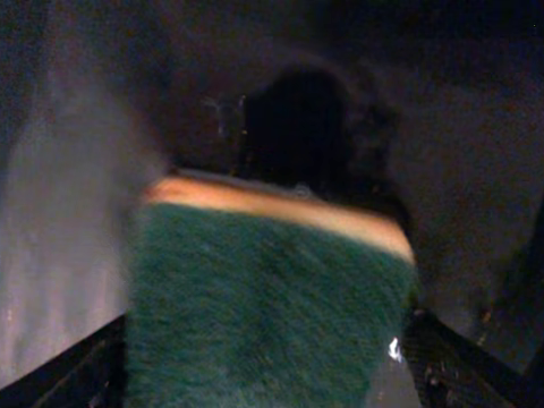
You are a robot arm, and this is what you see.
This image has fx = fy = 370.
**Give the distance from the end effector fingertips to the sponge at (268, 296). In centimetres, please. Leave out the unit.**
2.1

